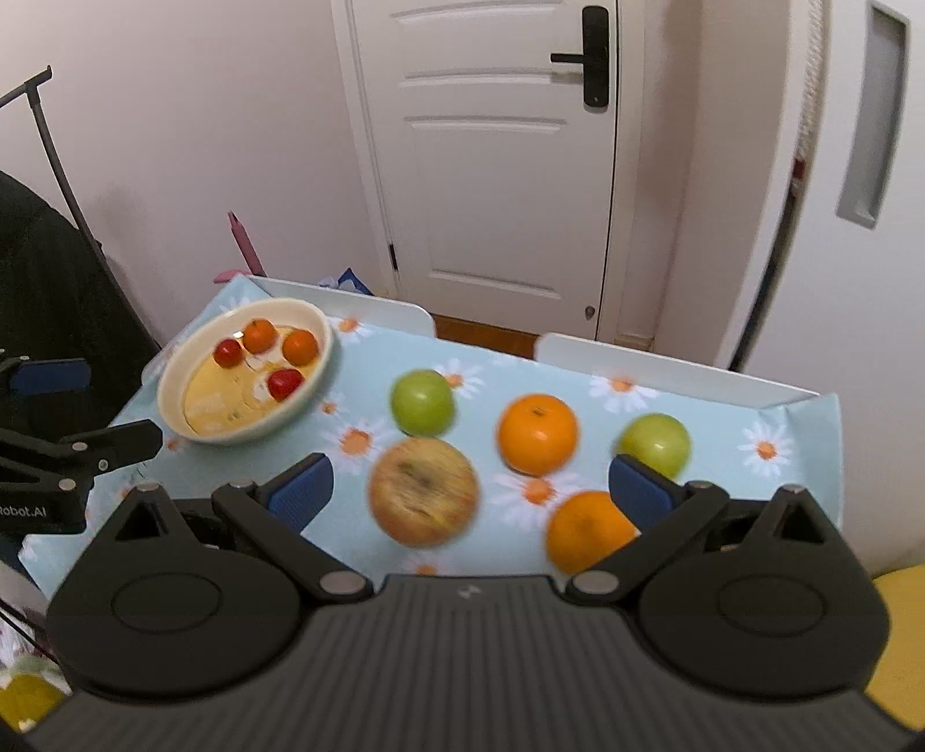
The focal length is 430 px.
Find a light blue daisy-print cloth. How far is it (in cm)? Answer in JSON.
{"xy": [746, 450], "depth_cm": 29.8}
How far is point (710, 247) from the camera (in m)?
0.524
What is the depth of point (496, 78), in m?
0.982
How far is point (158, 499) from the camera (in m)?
0.071
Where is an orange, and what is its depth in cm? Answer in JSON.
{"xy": [537, 429], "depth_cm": 29.2}
